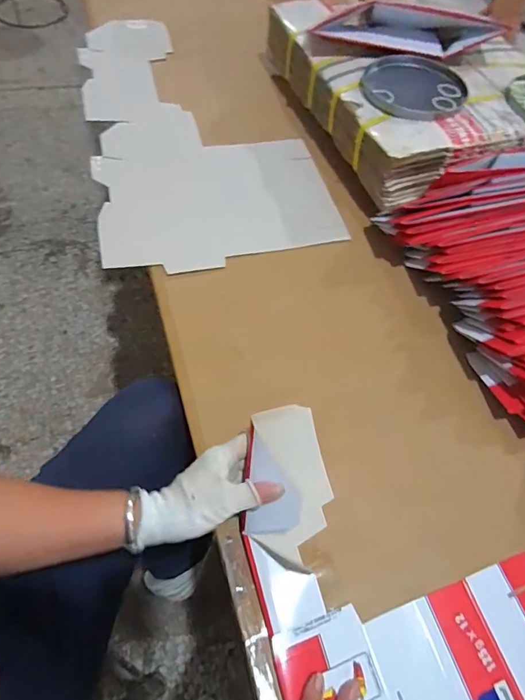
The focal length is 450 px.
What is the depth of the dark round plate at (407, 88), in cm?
72.0
